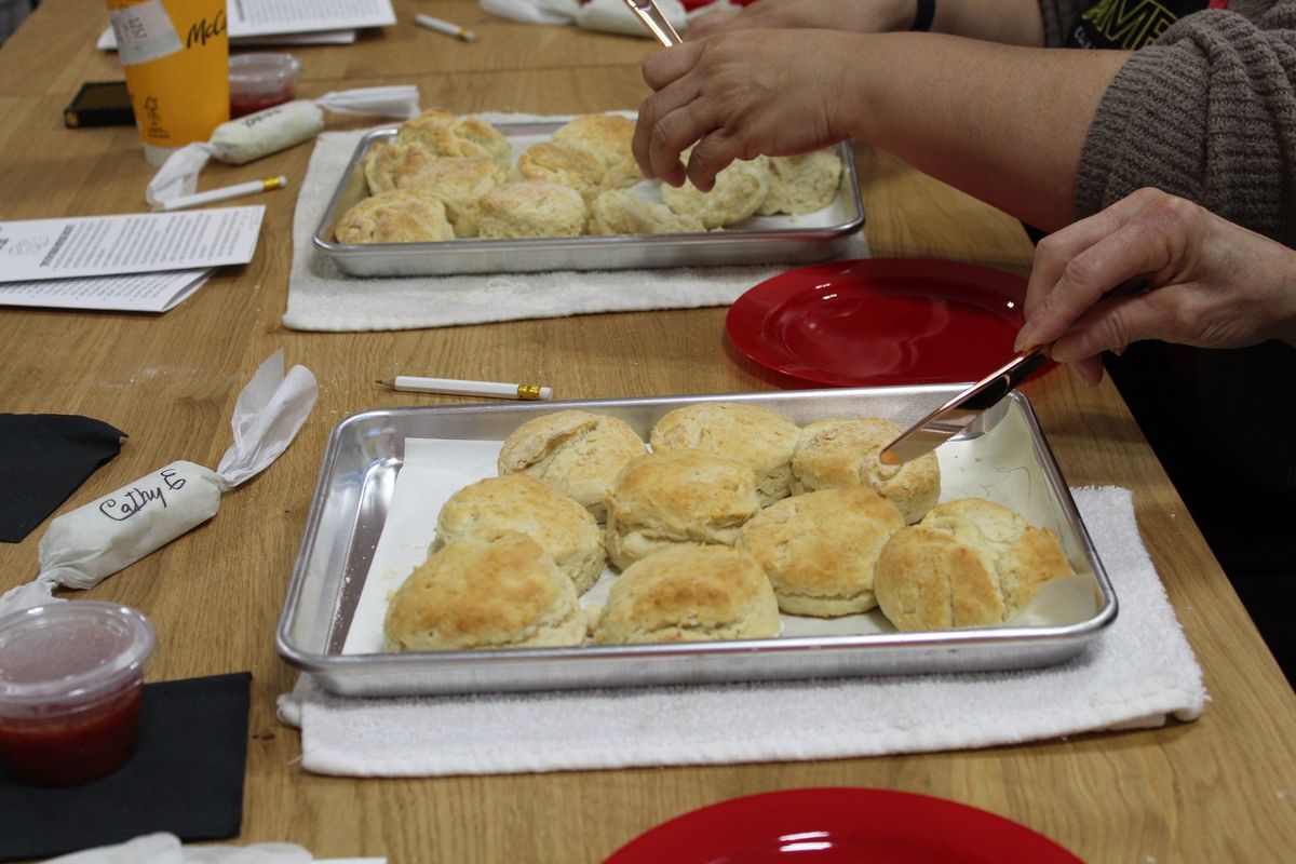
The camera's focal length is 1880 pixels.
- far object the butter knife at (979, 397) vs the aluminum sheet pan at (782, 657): butter knife
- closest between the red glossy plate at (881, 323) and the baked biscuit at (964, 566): baked biscuit
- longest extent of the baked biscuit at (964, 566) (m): 0.079
